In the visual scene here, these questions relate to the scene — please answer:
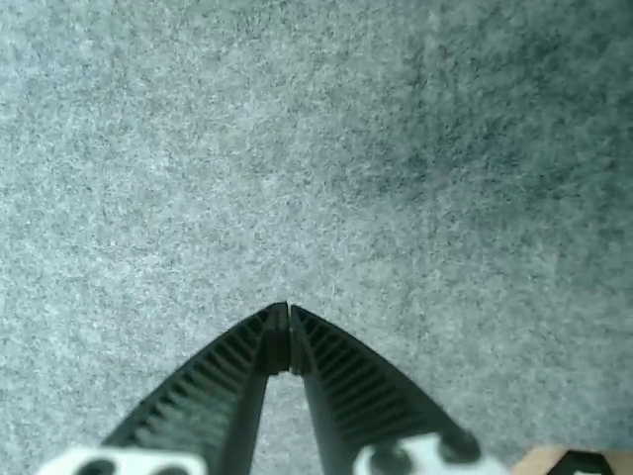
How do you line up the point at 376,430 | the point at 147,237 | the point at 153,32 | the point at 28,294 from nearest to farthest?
the point at 376,430 → the point at 153,32 → the point at 147,237 → the point at 28,294

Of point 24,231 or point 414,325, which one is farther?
point 24,231

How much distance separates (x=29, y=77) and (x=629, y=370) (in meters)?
0.275

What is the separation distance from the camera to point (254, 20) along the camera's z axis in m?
0.172

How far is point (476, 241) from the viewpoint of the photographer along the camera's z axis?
17.2 centimetres

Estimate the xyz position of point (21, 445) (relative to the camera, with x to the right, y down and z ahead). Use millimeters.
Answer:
(-162, 114, 245)

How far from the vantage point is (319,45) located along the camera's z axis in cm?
16.9

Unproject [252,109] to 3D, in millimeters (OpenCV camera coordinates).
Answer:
(-25, -52, 180)

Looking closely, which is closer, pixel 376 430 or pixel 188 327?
pixel 376 430

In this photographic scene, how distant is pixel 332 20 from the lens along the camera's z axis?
0.166 m

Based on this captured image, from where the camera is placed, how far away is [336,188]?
179 millimetres

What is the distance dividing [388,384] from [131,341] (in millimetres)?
161

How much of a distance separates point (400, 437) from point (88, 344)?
191mm

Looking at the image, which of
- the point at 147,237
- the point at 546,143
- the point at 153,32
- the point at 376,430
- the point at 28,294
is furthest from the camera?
the point at 28,294

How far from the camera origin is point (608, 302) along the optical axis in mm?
167

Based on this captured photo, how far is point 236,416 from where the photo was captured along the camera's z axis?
3.44 inches

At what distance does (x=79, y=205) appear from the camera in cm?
20.6

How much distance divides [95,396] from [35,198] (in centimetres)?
10.2

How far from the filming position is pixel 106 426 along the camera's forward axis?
0.229m

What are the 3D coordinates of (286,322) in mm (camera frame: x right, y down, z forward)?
(-8, 24, 127)

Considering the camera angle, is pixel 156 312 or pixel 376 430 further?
pixel 156 312

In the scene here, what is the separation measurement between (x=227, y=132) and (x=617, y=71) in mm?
143

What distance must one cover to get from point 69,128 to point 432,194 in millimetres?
159
